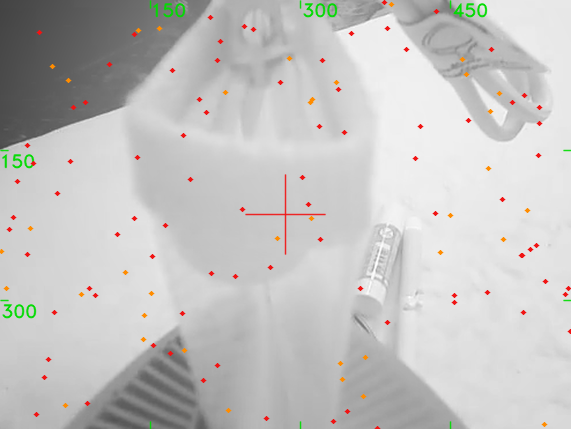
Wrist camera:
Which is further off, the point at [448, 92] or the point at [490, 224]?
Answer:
point at [448, 92]
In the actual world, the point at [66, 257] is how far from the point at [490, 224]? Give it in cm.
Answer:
29.7
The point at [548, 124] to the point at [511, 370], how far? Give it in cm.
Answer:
25.6
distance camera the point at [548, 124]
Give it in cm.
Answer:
44.7
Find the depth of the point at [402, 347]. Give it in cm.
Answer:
29.3
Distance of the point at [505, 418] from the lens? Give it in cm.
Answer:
25.9
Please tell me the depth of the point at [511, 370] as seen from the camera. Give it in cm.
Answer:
27.8
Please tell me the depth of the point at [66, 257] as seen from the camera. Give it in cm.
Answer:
36.8
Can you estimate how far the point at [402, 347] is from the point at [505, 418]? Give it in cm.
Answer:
6.2
